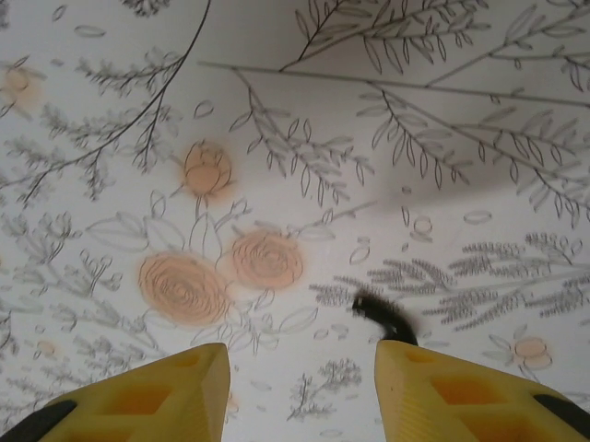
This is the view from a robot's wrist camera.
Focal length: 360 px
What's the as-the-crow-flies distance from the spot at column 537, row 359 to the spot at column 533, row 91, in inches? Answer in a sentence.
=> The distance from the spot at column 537, row 359 to the spot at column 533, row 91 is 4.0 in.
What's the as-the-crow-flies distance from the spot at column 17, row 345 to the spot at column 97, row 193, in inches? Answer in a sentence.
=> The distance from the spot at column 17, row 345 to the spot at column 97, row 193 is 4.7 in.
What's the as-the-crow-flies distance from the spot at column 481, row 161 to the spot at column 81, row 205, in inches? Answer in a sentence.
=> The distance from the spot at column 481, row 161 to the spot at column 81, row 205 is 5.5 in.
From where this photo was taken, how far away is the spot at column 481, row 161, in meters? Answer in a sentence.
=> In camera coordinates, the spot at column 481, row 161 has a depth of 0.104 m.
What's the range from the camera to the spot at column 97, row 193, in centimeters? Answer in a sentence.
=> The estimated depth of the spot at column 97, row 193 from the camera is 13.2 cm.
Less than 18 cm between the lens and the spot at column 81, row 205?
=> Yes
